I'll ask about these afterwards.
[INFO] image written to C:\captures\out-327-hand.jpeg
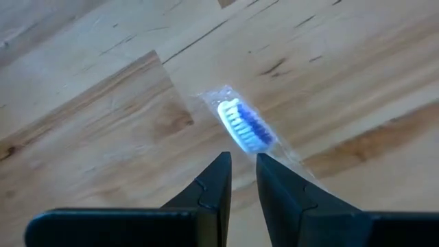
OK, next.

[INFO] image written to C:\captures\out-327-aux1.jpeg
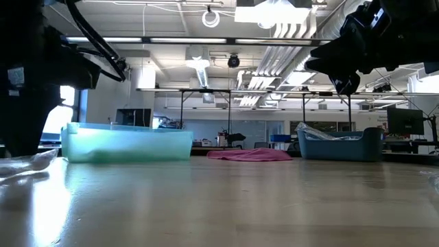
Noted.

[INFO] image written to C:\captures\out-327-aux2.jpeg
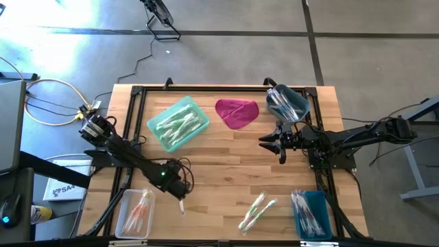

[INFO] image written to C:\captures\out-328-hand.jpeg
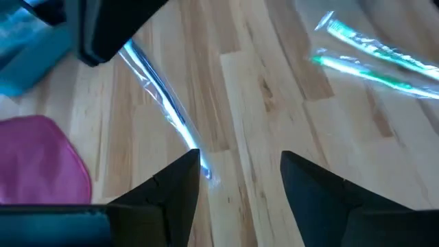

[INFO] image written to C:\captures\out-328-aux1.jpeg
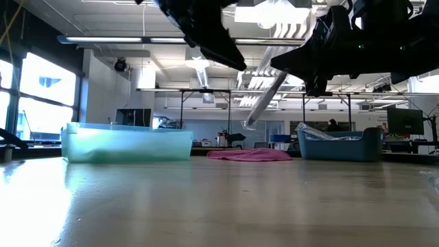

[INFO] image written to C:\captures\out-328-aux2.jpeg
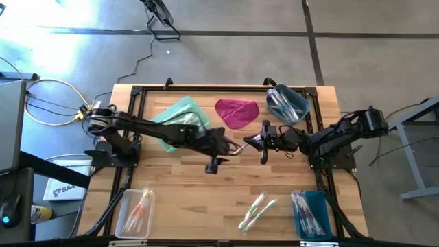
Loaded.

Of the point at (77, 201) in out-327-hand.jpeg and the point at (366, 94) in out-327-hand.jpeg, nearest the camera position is the point at (366, 94) in out-327-hand.jpeg.
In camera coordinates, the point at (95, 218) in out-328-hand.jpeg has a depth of 3.4 cm.
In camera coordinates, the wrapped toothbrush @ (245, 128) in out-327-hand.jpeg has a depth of 11.2 cm.
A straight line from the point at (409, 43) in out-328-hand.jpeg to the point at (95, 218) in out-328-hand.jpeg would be 39.9 cm long.
